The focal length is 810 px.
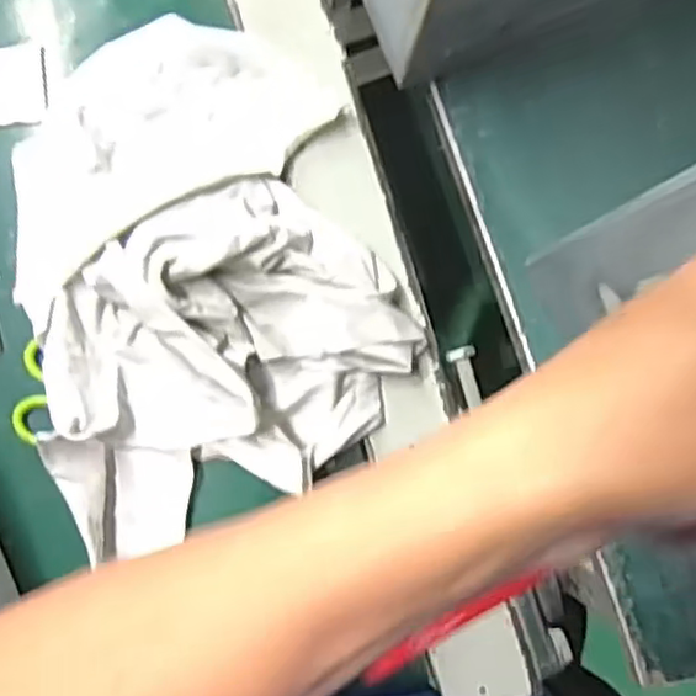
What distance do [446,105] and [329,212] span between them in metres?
0.087

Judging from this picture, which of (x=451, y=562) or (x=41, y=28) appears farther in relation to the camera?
(x=41, y=28)

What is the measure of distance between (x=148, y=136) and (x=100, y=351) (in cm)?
11.3

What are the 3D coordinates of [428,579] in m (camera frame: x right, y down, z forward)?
(0.016, 0.048, 0.170)

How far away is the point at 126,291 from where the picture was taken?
369mm

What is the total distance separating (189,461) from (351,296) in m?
0.121

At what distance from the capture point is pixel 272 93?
42.7 centimetres

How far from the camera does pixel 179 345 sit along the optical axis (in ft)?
1.235

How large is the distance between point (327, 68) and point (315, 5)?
3.4 centimetres

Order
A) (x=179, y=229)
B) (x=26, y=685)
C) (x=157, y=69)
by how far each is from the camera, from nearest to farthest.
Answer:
(x=26, y=685) → (x=179, y=229) → (x=157, y=69)

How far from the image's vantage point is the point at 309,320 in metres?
0.397

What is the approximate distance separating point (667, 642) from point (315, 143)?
12.56 inches

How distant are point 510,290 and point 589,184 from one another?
0.218 ft

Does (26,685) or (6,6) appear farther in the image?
(6,6)

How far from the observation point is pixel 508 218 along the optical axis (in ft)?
1.478

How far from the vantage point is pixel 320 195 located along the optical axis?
431 mm

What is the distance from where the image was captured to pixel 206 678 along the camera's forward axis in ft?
0.535

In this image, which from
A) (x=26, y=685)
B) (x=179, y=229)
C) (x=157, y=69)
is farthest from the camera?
(x=157, y=69)

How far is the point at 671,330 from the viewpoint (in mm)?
179

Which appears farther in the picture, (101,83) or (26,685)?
(101,83)

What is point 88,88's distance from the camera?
0.410 metres

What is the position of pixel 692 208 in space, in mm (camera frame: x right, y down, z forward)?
(107, -43, 273)

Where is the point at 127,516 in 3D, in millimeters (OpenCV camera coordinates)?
(-119, 92, 424)
